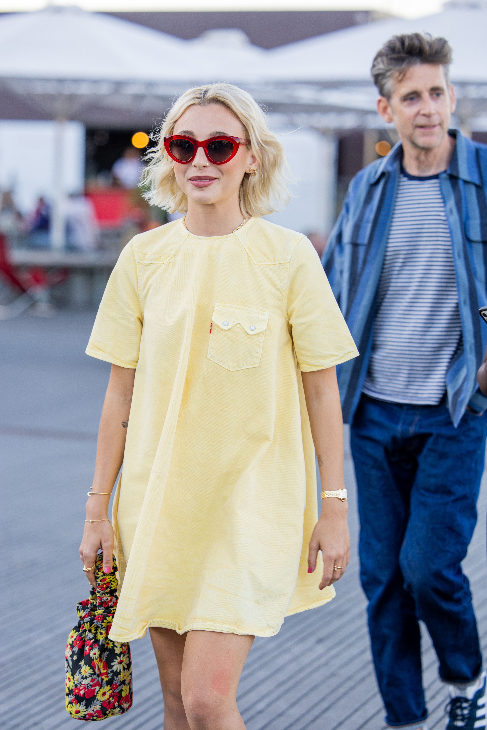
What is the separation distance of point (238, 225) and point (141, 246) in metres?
0.24

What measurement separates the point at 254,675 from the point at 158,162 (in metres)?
1.86

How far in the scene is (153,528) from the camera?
196cm

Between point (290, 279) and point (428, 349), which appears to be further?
point (428, 349)

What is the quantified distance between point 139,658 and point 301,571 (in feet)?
4.68

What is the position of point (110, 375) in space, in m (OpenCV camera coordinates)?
(-0.39, 0.03, 2.54)

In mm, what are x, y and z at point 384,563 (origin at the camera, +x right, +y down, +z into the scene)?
(436, 612, 2705)

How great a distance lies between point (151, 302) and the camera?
206 centimetres

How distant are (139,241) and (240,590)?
848mm

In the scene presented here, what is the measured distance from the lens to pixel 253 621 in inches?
75.0

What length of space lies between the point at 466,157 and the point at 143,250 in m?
1.17

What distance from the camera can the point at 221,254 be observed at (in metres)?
2.01

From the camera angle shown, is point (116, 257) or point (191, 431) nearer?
point (191, 431)

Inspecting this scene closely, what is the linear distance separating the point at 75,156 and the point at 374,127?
10153 mm

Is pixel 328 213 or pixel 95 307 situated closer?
pixel 95 307

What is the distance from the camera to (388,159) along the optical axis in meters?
2.80

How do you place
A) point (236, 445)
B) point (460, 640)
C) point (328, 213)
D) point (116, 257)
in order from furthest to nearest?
point (328, 213), point (116, 257), point (460, 640), point (236, 445)

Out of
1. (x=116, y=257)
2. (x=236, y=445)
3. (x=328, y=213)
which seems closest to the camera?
(x=236, y=445)

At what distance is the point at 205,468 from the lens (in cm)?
200

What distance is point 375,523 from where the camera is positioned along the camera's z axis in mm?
2719

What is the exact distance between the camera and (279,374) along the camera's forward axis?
205 centimetres

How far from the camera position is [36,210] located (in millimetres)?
17984

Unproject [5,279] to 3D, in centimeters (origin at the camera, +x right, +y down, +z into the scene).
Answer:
(-379, -136, 1393)
